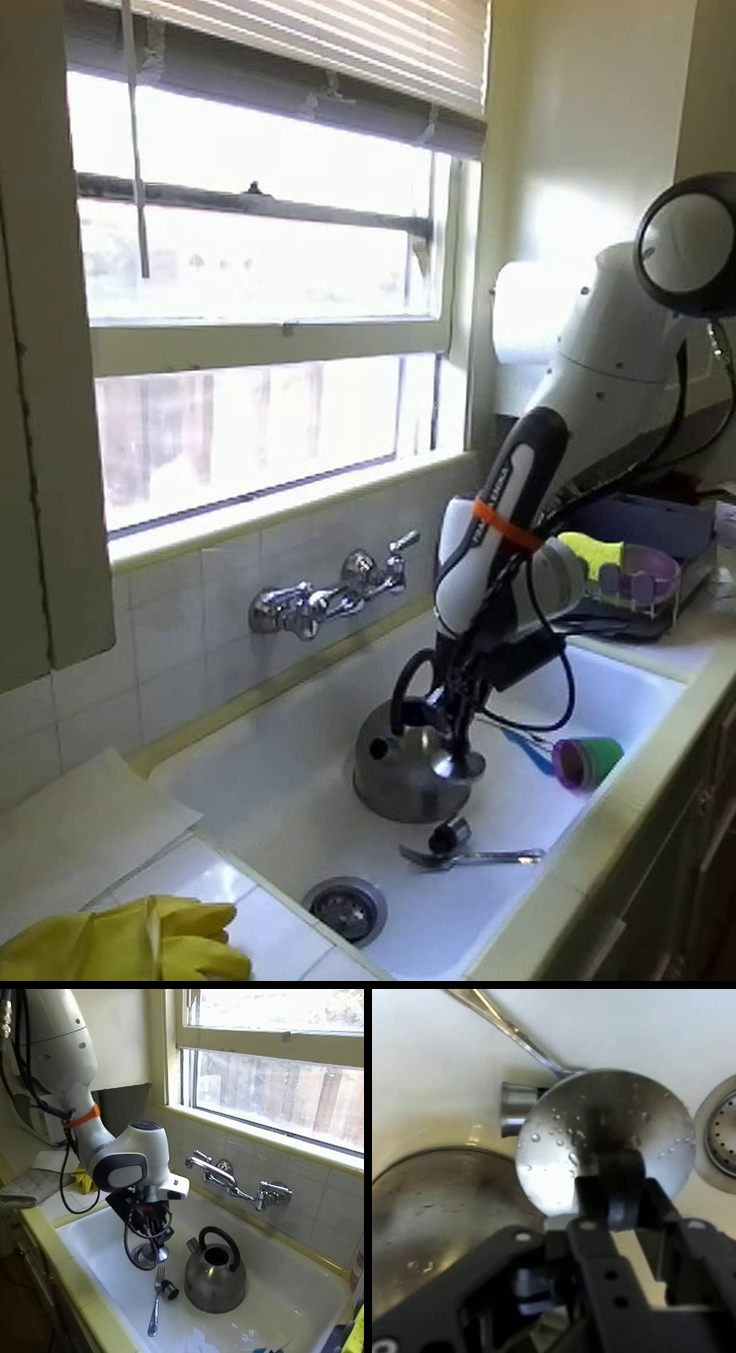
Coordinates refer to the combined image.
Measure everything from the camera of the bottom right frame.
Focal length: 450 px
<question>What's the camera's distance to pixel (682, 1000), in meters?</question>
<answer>0.324 m</answer>
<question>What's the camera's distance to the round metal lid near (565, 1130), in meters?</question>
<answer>0.179 m</answer>
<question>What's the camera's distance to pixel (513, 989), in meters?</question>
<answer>0.312 m</answer>
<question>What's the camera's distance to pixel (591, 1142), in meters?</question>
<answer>0.180 m</answer>
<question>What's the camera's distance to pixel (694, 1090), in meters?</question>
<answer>0.354 m</answer>
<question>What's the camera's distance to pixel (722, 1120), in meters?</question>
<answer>0.368 m</answer>
